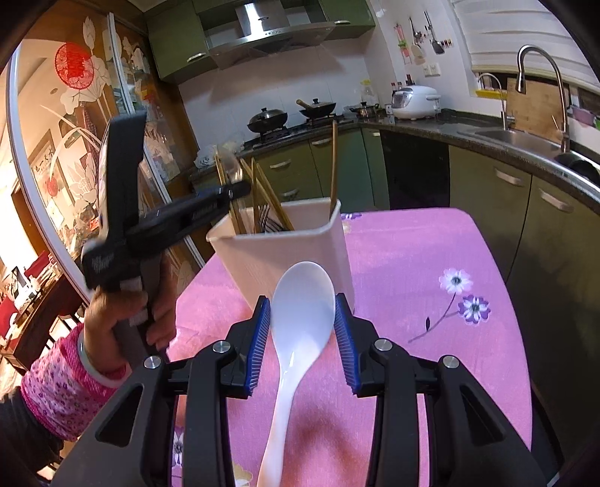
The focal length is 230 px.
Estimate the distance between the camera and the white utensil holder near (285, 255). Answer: 213 mm
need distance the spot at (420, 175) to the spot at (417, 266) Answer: 893 mm
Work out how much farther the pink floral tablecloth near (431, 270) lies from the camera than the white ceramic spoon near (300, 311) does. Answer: 188 mm
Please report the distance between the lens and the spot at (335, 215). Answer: 201 mm
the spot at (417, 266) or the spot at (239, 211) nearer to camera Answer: the spot at (239, 211)
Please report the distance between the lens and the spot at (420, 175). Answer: 1007 mm
